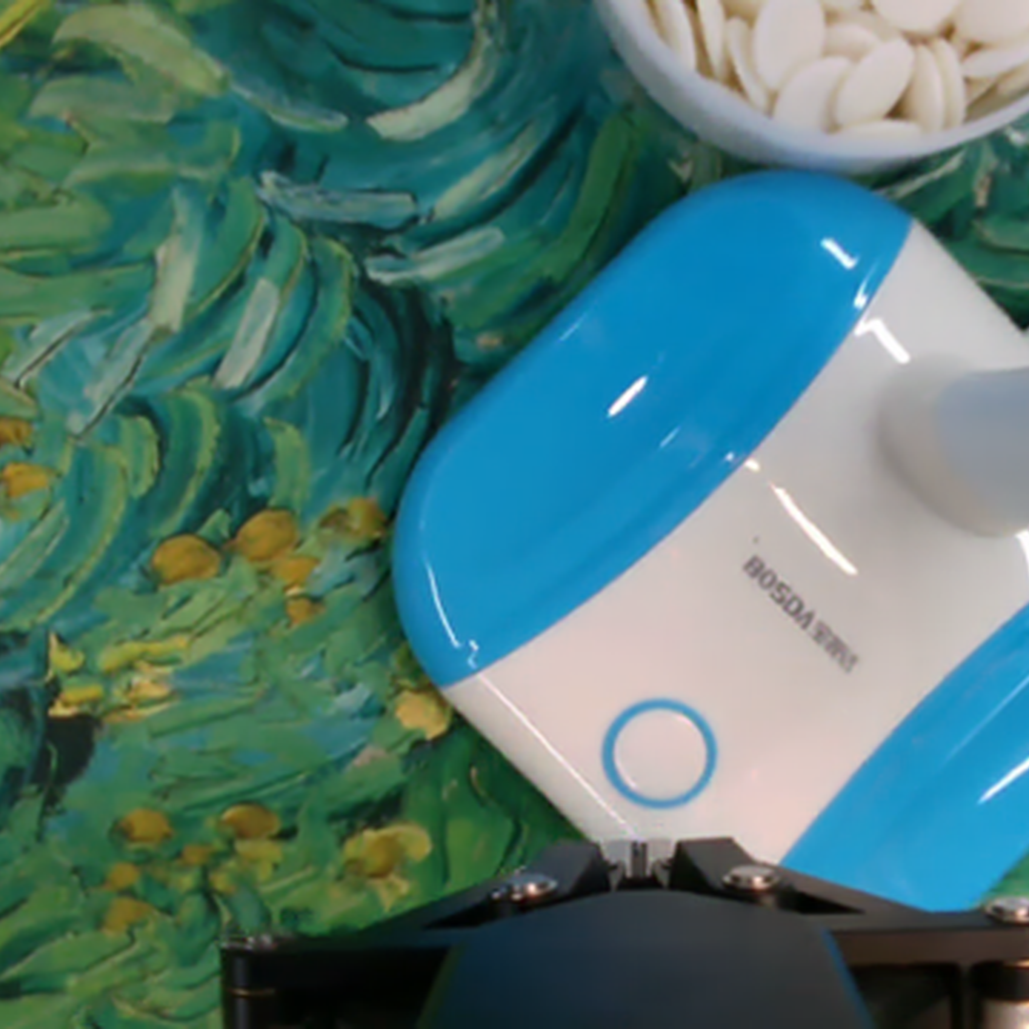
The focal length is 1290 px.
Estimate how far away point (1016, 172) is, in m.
0.320
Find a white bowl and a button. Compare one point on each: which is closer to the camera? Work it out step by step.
White bowl: at (707, 84), depth ≈ 27.3 cm
Button: at (658, 758), depth ≈ 30.4 cm
Depths: 27.3 < 30.4
Answer: white bowl
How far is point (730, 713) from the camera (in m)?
0.304
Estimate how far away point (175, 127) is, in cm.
30.7
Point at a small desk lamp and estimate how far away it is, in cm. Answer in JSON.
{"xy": [756, 544], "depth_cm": 30.1}
